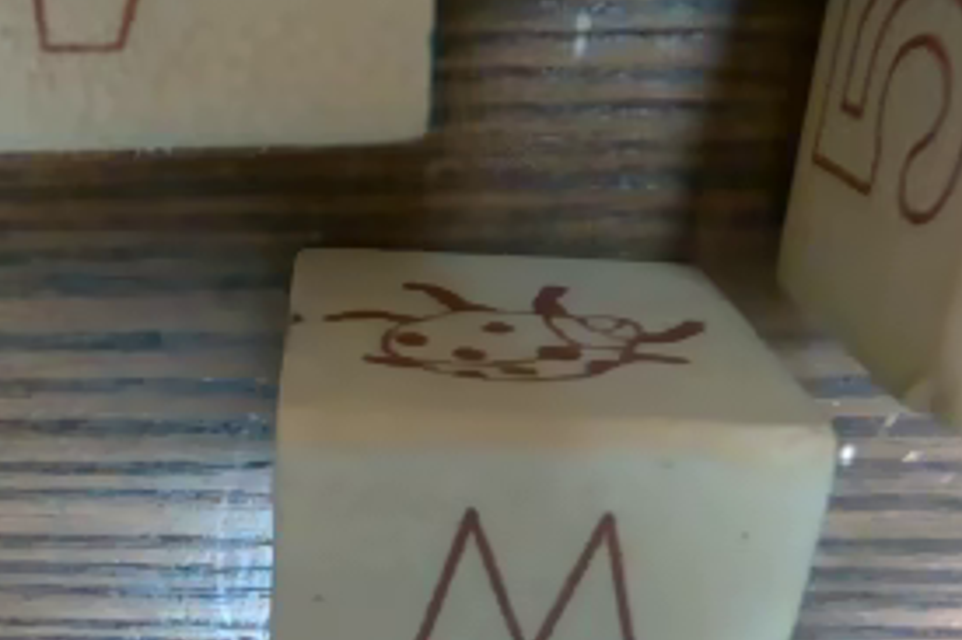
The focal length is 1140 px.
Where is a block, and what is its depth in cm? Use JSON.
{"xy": [557, 477], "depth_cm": 6.2}
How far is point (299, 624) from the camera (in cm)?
6.7
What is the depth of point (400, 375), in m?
0.066
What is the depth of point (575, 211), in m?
0.086
